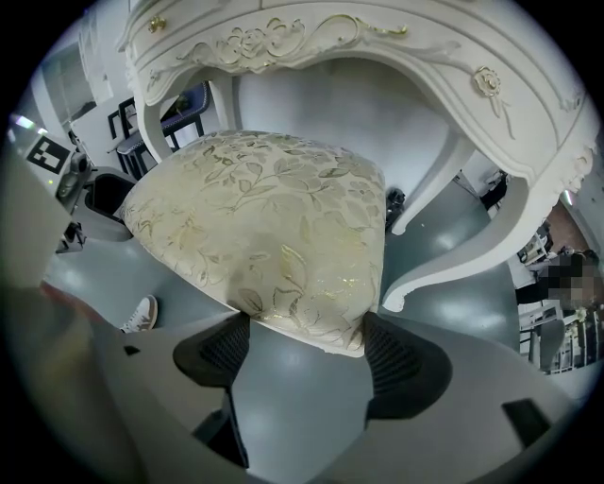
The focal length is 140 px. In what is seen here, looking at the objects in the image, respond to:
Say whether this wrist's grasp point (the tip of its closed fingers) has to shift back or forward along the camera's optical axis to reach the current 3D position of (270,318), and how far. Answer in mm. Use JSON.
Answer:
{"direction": "back", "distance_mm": 32}

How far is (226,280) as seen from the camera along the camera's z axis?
0.080 meters

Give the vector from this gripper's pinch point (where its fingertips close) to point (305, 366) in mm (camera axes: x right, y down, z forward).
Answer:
(11, 350, 266)

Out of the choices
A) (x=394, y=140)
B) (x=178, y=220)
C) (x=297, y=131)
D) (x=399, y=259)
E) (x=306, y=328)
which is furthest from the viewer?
(x=399, y=259)

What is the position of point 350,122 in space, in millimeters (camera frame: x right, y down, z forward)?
(174, -443, 424)

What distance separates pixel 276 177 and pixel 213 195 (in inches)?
2.18

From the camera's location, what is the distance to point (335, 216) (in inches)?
4.03

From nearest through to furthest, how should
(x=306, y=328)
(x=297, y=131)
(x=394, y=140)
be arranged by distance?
(x=306, y=328) → (x=394, y=140) → (x=297, y=131)

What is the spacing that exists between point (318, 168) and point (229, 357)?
0.491ft

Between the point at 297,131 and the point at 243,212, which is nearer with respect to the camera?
the point at 243,212

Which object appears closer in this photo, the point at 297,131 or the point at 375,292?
the point at 375,292

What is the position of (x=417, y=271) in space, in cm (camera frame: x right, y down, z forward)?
(31.7, 8.4, 33.0)

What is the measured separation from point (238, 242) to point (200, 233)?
34 mm

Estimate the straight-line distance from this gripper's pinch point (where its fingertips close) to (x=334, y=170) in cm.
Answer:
12.3

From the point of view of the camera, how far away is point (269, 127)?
0.538 m

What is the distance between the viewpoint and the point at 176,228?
0.305 ft

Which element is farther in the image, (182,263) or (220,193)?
(220,193)

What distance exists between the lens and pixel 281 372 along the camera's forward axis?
359 mm

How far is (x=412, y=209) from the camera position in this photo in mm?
495

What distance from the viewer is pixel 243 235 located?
9.3 cm

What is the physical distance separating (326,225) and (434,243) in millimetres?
959

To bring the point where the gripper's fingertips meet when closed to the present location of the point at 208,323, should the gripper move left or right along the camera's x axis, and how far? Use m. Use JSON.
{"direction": "left", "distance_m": 0.042}

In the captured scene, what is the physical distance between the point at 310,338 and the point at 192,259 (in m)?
0.093

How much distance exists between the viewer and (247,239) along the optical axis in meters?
0.092

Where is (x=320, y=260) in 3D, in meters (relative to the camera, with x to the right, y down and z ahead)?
(0.011, 0.012, 0.091)

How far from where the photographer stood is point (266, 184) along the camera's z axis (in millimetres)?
108

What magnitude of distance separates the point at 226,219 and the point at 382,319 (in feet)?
0.400
